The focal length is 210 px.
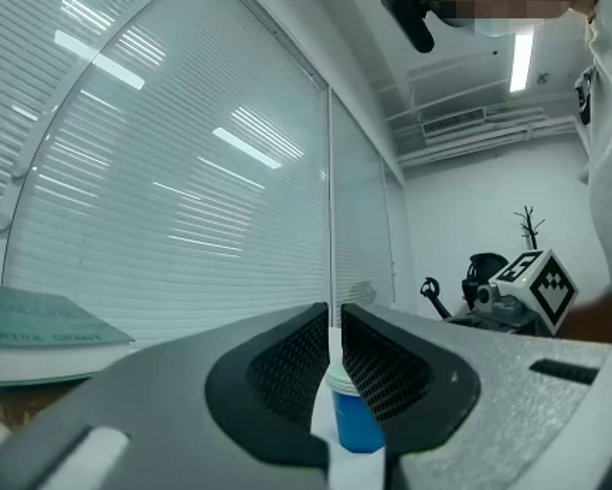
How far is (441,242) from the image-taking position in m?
2.740

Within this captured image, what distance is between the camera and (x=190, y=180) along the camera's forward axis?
564mm

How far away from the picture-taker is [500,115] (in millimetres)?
1893

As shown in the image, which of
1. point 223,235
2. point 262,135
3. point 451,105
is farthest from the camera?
point 451,105

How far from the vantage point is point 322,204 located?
1091mm

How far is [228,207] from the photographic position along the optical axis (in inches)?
26.23

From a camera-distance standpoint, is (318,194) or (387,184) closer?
(318,194)

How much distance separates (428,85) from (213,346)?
131.01 inches

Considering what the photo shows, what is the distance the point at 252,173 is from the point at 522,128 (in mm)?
3490

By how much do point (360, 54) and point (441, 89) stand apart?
1.275 metres

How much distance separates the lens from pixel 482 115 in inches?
73.60

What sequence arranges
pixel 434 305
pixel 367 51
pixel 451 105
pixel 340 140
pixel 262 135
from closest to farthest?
pixel 262 135
pixel 340 140
pixel 434 305
pixel 367 51
pixel 451 105

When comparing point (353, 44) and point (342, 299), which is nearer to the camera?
point (342, 299)

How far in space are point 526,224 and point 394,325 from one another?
11.482 ft

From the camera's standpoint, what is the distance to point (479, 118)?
1906mm

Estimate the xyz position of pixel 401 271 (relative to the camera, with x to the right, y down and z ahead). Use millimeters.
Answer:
(1026, 316, 2229)

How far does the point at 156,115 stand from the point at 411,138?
11.573ft

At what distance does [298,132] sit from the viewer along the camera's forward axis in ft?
3.209

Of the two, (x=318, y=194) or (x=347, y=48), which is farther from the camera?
(x=347, y=48)

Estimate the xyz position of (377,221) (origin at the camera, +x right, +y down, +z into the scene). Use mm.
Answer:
(601, -186, 1741)

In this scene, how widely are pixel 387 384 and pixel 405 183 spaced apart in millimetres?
3653

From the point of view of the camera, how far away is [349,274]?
1.222 metres

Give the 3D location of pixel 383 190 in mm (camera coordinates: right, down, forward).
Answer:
(775, -536, 2017)
